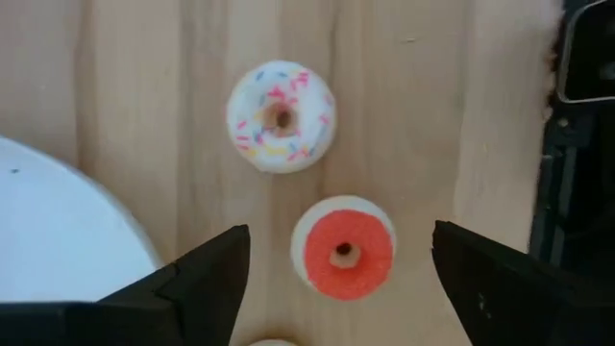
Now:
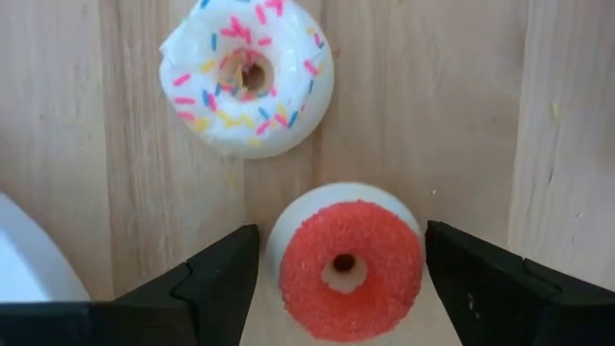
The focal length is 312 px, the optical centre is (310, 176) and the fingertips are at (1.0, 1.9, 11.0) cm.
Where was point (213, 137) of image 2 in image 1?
[260, 162]
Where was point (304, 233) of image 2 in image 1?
[317, 229]
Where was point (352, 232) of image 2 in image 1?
[350, 230]
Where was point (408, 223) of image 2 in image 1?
[384, 222]
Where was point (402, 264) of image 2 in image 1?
[381, 251]
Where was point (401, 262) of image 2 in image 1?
[381, 249]
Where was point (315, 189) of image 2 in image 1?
[325, 199]
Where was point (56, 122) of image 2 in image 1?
[142, 144]
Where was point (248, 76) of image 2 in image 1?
[280, 118]
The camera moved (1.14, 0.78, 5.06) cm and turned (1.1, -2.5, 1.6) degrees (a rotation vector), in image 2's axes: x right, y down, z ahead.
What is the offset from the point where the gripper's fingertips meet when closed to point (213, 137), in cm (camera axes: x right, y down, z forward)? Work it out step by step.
Match in image 1: (260, 162)
Lens distortion: small
Without the rotation = (260, 162) rotated by (-1.1, 2.5, -1.6) degrees = (274, 169)
Parallax in x = 274 - 213 = 61 px
Pixels from centre = 274 - 310 = -36 px
Depth = (focal length * move right - pixels from centre * move ahead) / parallax = (312 * 1.14 - (-36) * 5.06) / 61 = (355.68 - (-182.16)) / 61 = 537.84 / 61 = 8.8 cm
Right of the camera = (x - centre x) * depth / focal length = (213 - 310) * 8.8 / 312 = -2.7 cm
Down from the camera = (y - centre y) * depth / focal length = (137 - 176) * 8.8 / 312 = -1.1 cm
Offset = (right, down, depth) - fingertips = (-2.7, -1.1, 8.8) - (1.0, 1.9, 11.0) = (-3.7, -3.0, -2.2) cm
Between the fingers? no
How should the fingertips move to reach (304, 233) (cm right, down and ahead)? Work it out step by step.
Match in image 1: (317, 229)
Lens distortion: small
Without the rotation = (317, 229) rotated by (-1.1, 2.5, -1.6) degrees = (332, 235)
Parallax in x = 332 - 304 = 28 px
Pixels from centre = 332 - 310 = 22 px
Depth = (focal length * move right - pixels from centre * move ahead) / parallax = (312 * 1.14 - 22 * 5.06) / 28 = (355.68 - 111.32) / 28 = 244.36 / 28 = 8.7 cm
Right of the camera = (x - centre x) * depth / focal length = (304 - 310) * 8.7 / 312 = -0.2 cm
Down from the camera = (y - centre y) * depth / focal length = (233 - 176) * 8.7 / 312 = 1.6 cm
Offset = (right, down, depth) - fingertips = (-0.2, 1.6, 8.7) - (1.0, 1.9, 11.0) = (-1.2, -0.3, -2.3) cm
Between the fingers? maybe
